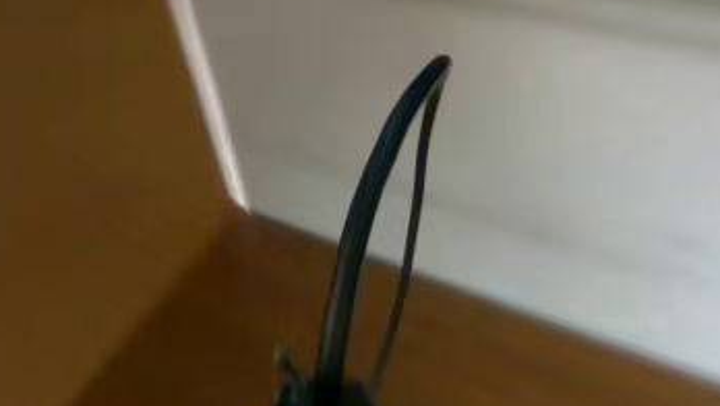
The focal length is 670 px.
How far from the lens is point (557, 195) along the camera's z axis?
63.1 centimetres

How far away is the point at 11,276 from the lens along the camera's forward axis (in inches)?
23.57

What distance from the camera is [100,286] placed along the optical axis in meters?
0.70

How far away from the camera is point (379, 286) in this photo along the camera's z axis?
0.79 m

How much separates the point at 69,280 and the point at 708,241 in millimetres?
596

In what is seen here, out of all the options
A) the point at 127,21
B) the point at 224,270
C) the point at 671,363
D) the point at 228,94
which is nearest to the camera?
the point at 127,21

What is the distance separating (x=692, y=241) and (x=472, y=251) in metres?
0.23

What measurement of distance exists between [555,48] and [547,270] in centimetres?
26.4

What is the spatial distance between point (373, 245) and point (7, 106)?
0.43 metres

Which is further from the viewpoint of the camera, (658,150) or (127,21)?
(127,21)

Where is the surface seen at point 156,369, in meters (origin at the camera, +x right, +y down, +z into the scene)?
(-0.221, 0.179, 0.725)

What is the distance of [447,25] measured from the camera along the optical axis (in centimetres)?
56.0

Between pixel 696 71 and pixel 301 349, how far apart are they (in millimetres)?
468

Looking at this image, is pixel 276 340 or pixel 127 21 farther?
pixel 276 340

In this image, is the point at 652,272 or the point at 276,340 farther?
the point at 276,340

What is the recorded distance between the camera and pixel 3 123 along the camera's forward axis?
55.1 cm

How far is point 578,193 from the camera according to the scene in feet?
2.03

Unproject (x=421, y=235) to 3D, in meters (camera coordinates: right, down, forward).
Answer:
(0.068, 0.036, 0.769)

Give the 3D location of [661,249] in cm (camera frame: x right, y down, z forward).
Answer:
(27.2, 4.2, 61.8)

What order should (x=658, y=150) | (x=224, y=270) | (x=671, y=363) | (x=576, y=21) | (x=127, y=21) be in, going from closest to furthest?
(x=576, y=21), (x=658, y=150), (x=127, y=21), (x=671, y=363), (x=224, y=270)

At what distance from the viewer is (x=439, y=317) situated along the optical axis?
2.466 ft

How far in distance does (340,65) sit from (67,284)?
34.7 cm

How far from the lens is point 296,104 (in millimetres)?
715
